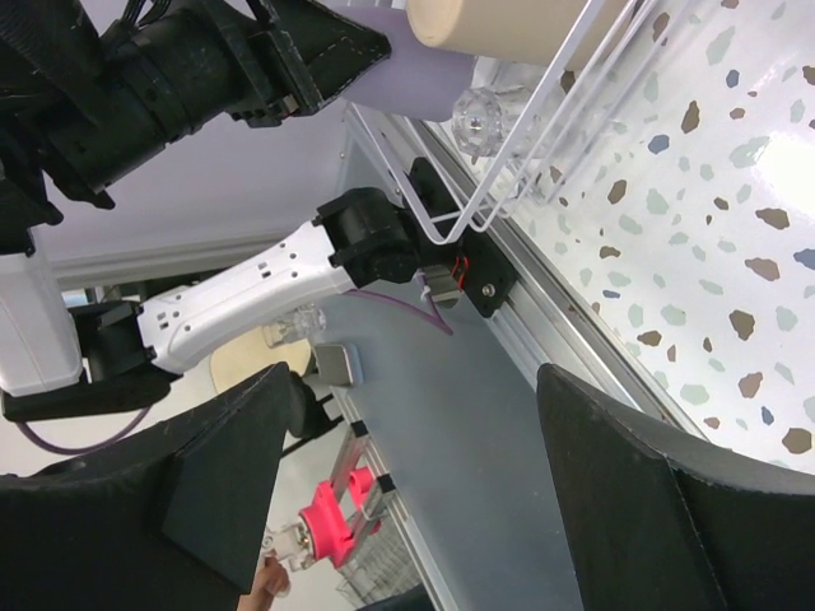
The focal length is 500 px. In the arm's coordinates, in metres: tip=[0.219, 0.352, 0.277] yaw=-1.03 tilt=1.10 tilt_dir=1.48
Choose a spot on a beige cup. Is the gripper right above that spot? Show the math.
Beige cup: at (516, 31)
Going straight down, the gripper lands at: (807, 267)
Offset right in the image ~ -0.132 m
Offset up in the image ~ 0.130 m
Image right, in the arm's axes = (cos(yaw), sin(yaw)) = (cos(-1.03), sin(-1.03)) = (0.515, -0.857)
Image up, in the arm's axes = (-sin(yaw), cos(yaw)) = (0.857, 0.515)
Move = offset right * image right + offset up * image up = -0.132 * (0.515, -0.857) + 0.130 * (0.857, 0.515) = (0.043, 0.180) m
New position = tip + move = (0.219, 0.352) + (0.043, 0.180) = (0.262, 0.532) m
Distance to move = sqrt(0.043**2 + 0.180**2) = 0.185 m
Lined up (within 0.02 m)? 0.185 >= 0.02, so no
